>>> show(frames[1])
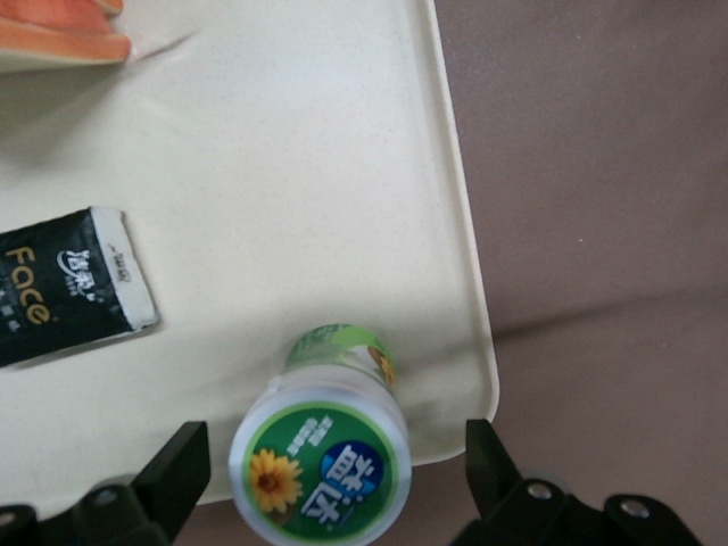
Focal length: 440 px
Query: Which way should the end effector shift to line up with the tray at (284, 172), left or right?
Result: Left
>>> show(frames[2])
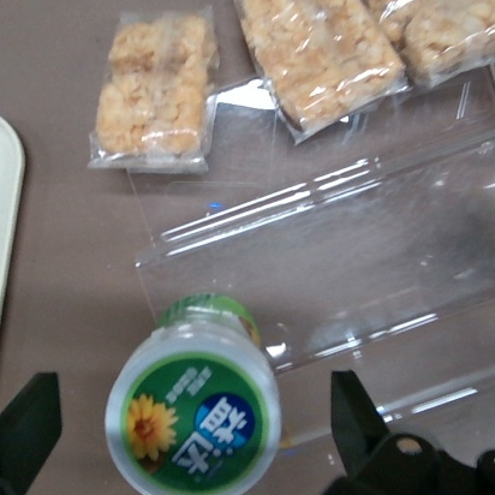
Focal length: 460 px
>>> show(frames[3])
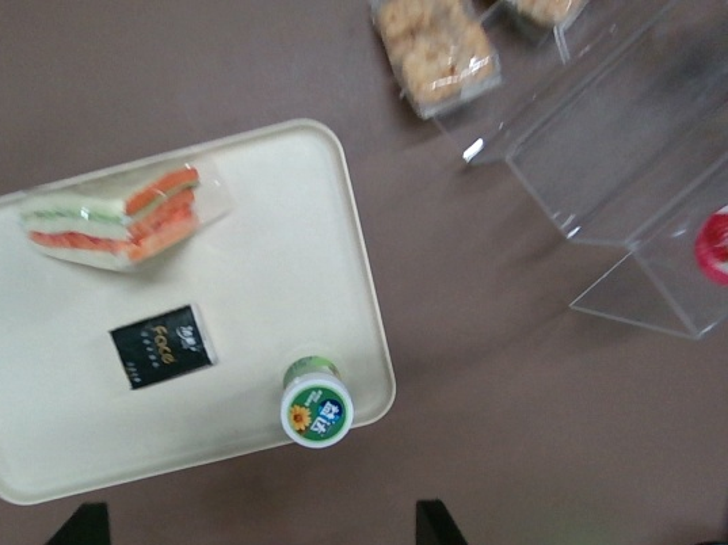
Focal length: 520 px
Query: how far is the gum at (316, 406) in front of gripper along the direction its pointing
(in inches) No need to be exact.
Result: ~9 in
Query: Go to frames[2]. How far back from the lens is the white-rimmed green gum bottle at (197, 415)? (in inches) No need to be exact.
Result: ~6 in
